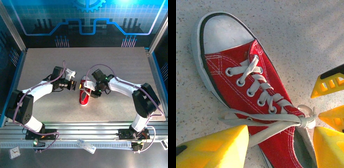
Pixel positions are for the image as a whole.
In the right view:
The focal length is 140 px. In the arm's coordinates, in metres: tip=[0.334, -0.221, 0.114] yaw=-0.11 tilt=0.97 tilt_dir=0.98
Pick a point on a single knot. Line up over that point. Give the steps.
Single knot: pixel (302, 121)
Spot straight below the gripper: (254, 133)
Gap right in the image ≈ 0.048 m
Gap up in the image ≈ 0.012 m
Image right, in the arm's axes = (cos(yaw), sin(yaw)) = (cos(-0.11), sin(-0.11)) = (0.994, -0.110)
Image up, in the arm's axes = (-sin(yaw), cos(yaw)) = (0.110, 0.994)
Move = gap right · image right + gap up · image up = 0.048 · (0.994, -0.110) + 0.012 · (0.110, 0.994) = (0.049, 0.007) m
New position = tip + move = (0.334, -0.221) + (0.049, 0.007) = (0.383, -0.214) m
Distance to move = √(0.049² + 0.007²) = 0.049 m
Lined up already (within 0.02 m)? 0.049 ≥ 0.02, so no
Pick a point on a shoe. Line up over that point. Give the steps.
Shoe: pixel (255, 91)
Spot straight below the gripper: (254, 133)
Gap right in the image ≈ 0.002 m
Gap up in the image ≈ 0.045 m
Image right, in the arm's axes = (cos(yaw), sin(yaw)) = (cos(-0.11), sin(-0.11)) = (0.994, -0.110)
Image up, in the arm's axes = (-sin(yaw), cos(yaw)) = (0.110, 0.994)
Move = gap right · image right + gap up · image up = 0.002 · (0.994, -0.110) + 0.045 · (0.110, 0.994) = (0.007, 0.045) m
New position = tip + move = (0.334, -0.221) + (0.007, 0.045) = (0.341, -0.176) m
Distance to move = √(0.007² + 0.045²) = 0.046 m
Lined up already (within 0.02 m)? 0.046 ≥ 0.02, so no
